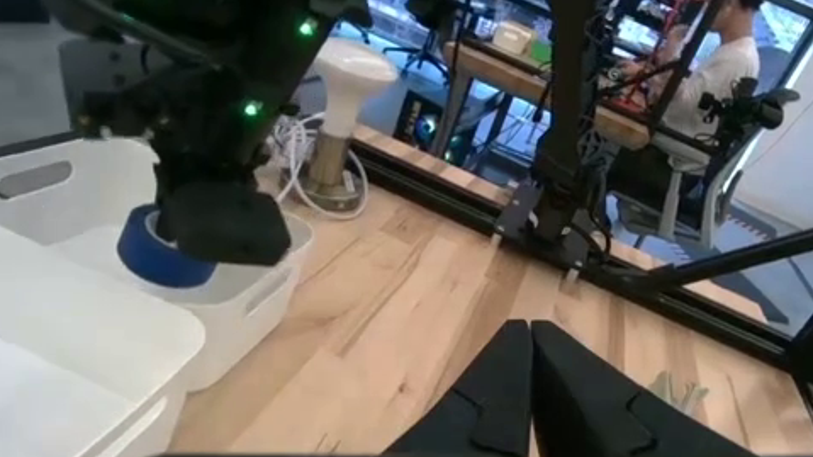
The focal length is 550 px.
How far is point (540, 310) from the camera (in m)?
0.608
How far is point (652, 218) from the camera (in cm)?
208.1
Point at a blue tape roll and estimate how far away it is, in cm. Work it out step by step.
Position in the image: (155, 260)
Opposite edges: (127, 223), (193, 287)
Apparent span = sqrt((193 - 127)^2 + (287 - 223)^2) = 92 px
True span: about 5.7 cm
Depth = focal length * true span / apparent span = 550 * 5.7 / 92 = 34.1 cm
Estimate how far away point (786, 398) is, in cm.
64.0
